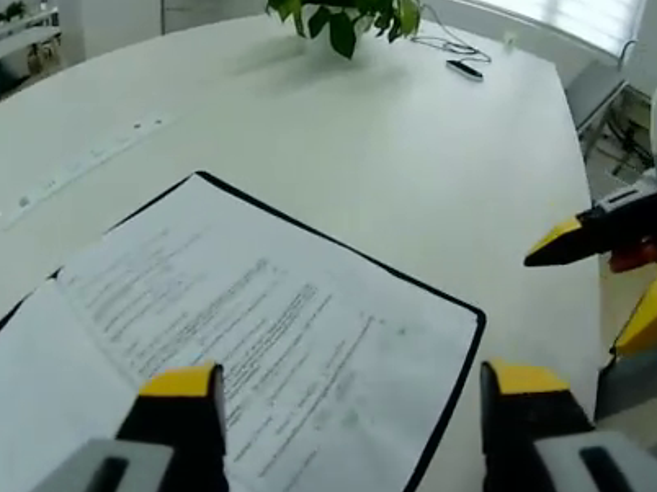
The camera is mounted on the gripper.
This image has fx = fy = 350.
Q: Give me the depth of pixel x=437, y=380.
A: ~20.4 cm.
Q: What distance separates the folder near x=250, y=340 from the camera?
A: ~22.0 cm.
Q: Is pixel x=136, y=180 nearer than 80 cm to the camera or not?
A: Yes.
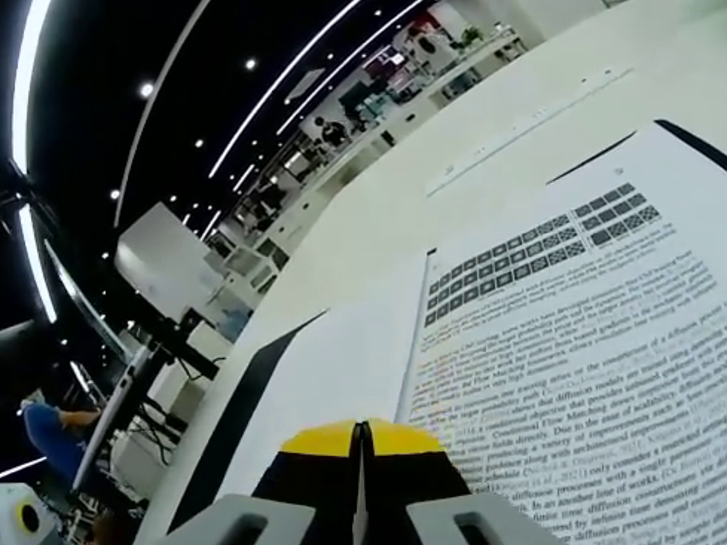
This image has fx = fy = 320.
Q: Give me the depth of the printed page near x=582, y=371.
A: ~8.2 cm.
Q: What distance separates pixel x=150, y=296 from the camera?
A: ~401.9 cm.
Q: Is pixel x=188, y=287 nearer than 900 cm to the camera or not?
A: Yes.
